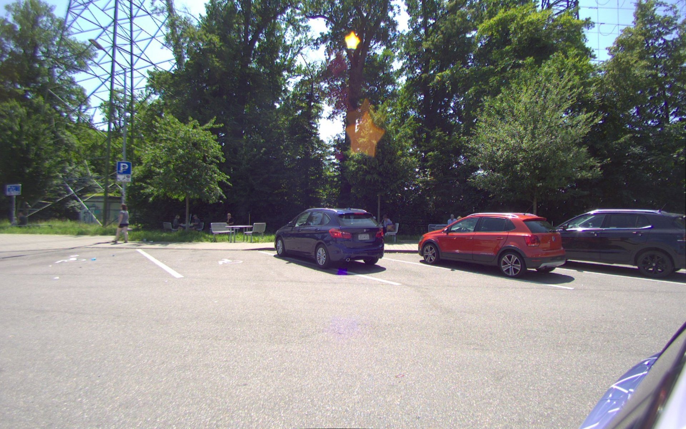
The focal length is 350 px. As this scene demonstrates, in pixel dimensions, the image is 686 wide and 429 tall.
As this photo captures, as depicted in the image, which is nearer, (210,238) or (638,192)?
(210,238)

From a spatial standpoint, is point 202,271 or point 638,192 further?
point 638,192

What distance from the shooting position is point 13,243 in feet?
47.9

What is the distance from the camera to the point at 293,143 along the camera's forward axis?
26.3 metres

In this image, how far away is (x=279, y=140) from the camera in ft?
93.1

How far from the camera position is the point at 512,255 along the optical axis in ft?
27.9

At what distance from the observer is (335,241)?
891cm

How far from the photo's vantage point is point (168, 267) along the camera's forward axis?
9.06 metres

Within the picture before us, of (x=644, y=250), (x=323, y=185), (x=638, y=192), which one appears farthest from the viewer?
(x=323, y=185)

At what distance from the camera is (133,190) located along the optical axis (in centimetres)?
3005

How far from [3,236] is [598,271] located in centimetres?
2544

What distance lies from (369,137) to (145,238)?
11.9 m

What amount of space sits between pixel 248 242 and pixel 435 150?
634 inches

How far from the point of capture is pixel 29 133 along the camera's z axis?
1079 inches

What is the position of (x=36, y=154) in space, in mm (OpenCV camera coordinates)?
(-23778, -4199, 27974)

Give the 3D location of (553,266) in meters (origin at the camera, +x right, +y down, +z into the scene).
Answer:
(5.38, 1.36, 8.86)

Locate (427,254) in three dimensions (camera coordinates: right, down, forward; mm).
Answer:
(2650, 1263, 10514)

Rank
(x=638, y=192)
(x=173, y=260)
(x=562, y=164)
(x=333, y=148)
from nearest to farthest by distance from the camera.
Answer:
(x=173, y=260), (x=562, y=164), (x=638, y=192), (x=333, y=148)

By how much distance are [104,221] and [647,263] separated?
121 ft

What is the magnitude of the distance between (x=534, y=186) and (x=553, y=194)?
3.12ft

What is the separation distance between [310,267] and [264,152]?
19.8m

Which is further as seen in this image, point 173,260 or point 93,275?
point 173,260

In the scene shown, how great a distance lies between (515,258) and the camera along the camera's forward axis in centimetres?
826
